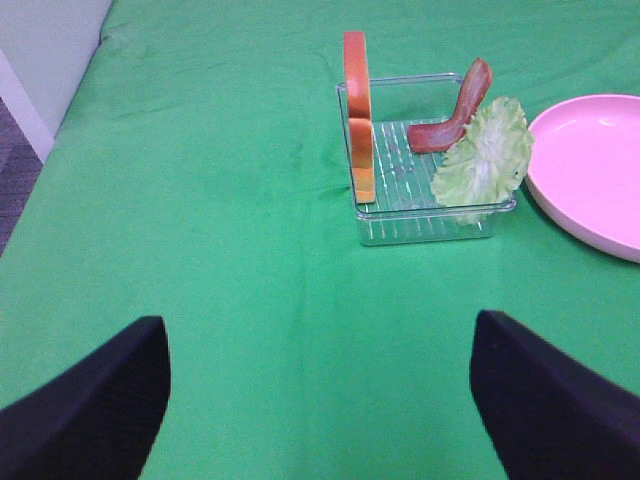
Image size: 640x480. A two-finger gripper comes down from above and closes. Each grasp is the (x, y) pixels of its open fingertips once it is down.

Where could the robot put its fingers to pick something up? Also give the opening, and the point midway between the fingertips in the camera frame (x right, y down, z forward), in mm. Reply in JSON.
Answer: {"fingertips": [[437, 158], [507, 221]], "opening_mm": 90, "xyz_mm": [135, -27, 437]}

